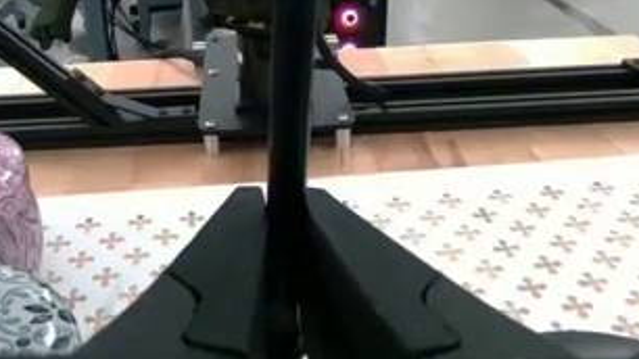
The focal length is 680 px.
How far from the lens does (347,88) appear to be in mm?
604

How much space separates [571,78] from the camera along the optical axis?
63.0 cm

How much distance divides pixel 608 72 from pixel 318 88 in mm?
262

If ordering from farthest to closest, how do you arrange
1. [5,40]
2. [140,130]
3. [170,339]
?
[140,130], [5,40], [170,339]

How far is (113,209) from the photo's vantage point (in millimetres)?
210

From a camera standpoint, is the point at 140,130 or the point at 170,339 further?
the point at 140,130

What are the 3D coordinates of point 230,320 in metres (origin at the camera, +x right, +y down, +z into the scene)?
(-0.009, 0.013, 0.066)

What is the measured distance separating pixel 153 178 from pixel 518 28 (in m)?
2.788

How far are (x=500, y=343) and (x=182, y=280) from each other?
32 mm

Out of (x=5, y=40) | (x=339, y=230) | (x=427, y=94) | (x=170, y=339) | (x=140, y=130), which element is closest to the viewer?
(x=170, y=339)

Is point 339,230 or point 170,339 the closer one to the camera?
point 170,339

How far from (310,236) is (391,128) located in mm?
484

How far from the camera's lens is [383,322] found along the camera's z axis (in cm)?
7.0

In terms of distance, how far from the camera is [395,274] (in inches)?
3.09

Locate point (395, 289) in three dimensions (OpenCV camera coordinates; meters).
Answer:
(0.008, 0.011, 0.075)

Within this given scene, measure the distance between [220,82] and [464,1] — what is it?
9.750ft

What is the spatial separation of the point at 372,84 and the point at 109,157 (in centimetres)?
24.0

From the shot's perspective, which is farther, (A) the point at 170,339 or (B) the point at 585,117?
(B) the point at 585,117

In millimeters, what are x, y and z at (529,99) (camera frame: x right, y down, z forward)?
(175, -70, 600)

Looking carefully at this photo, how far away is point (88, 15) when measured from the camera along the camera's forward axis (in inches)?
69.94

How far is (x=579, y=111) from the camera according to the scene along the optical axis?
0.590 m

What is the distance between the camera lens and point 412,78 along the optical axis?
63.0cm

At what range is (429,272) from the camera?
3.13 inches
